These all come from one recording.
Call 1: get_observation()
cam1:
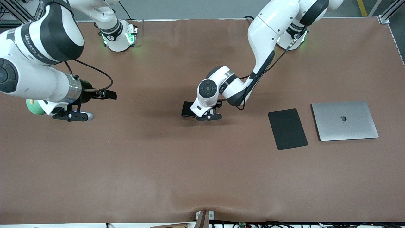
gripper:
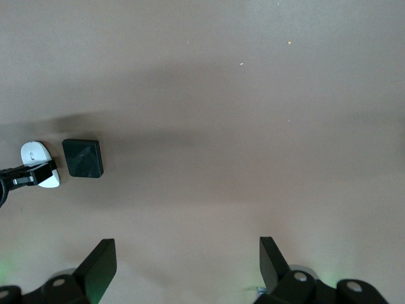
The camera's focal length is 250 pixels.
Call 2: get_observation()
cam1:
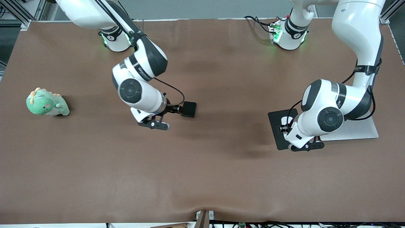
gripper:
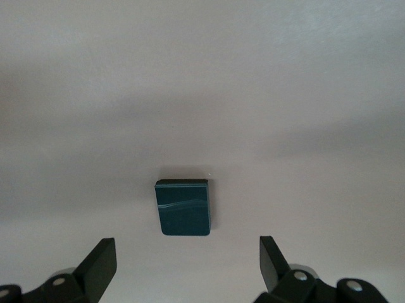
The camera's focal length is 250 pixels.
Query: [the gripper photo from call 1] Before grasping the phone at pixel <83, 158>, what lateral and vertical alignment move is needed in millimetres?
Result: Correction is 236 millimetres to the left and 8 millimetres up.
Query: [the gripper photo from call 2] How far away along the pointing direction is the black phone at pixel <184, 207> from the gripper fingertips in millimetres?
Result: The black phone at pixel <184, 207> is 165 millimetres ahead.
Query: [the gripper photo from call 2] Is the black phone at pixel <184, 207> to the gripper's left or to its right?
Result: It's left for the black phone at pixel <184, 207>.
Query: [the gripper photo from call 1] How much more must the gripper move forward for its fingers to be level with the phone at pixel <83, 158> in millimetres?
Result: Approx. 349 millimetres.
